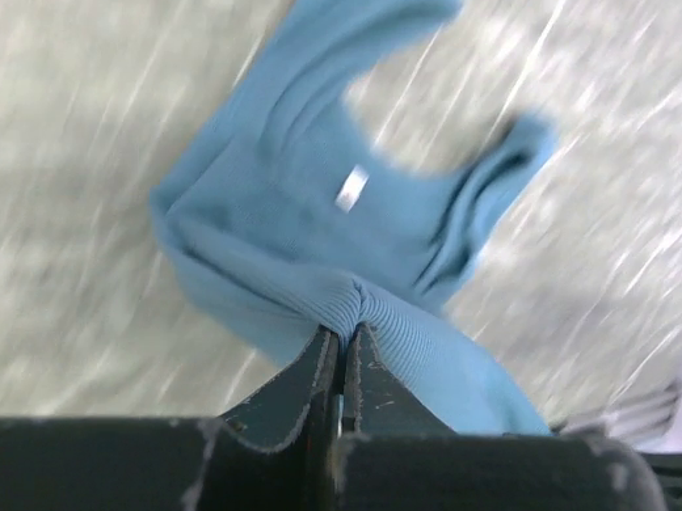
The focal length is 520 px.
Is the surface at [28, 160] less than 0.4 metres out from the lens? yes
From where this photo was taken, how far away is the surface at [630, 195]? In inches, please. Approximately 17.5 inches.
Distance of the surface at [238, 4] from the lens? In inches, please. 9.0 inches, roughly.
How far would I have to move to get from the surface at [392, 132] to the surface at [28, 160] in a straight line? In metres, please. Estimated: 0.176 metres.
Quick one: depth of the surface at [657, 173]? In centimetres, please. The camera is 46.1 centimetres from the surface at [657, 173].
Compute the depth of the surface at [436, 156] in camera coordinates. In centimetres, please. The depth is 31.2 centimetres.
